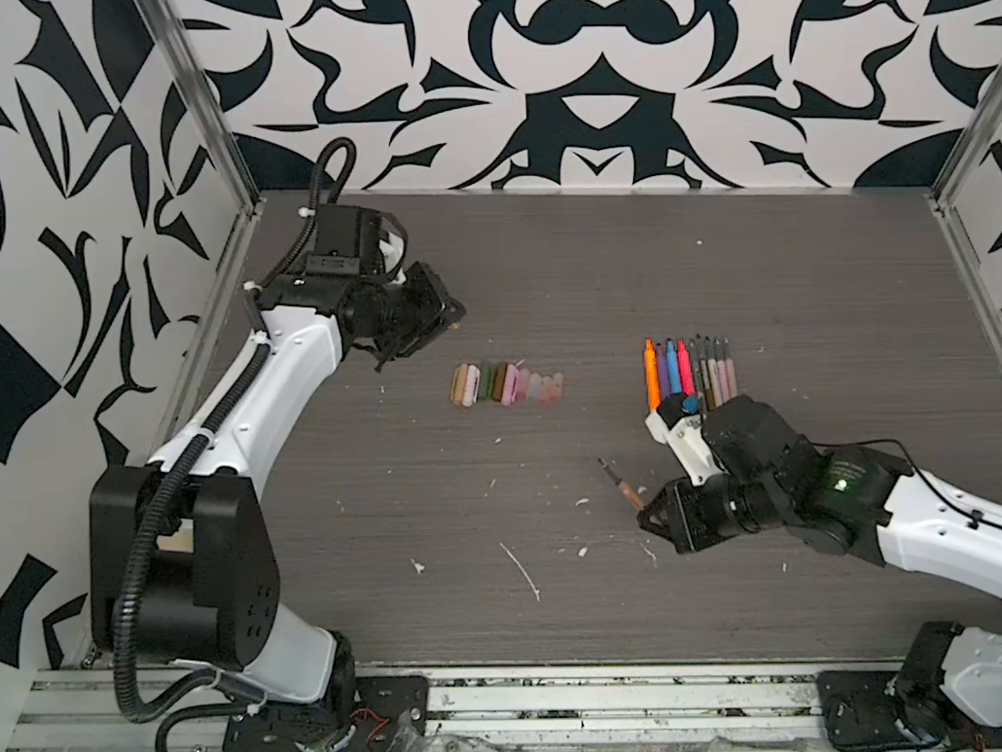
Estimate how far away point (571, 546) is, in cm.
86.5
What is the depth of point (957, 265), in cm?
118.2
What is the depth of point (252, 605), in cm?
46.9
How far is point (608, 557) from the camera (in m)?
0.86
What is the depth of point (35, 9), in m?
0.79
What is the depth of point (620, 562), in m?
0.86
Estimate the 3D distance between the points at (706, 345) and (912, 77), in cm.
52.2
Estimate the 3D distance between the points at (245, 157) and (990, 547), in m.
1.15
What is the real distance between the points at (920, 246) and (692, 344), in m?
0.46
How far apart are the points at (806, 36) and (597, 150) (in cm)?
36.1
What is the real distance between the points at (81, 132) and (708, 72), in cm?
82.8
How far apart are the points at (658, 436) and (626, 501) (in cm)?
9.7
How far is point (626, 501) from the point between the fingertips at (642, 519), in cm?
2.6
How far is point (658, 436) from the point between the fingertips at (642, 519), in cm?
10.4
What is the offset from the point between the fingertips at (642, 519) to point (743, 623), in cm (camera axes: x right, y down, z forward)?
11.4, 12.3, 2.9
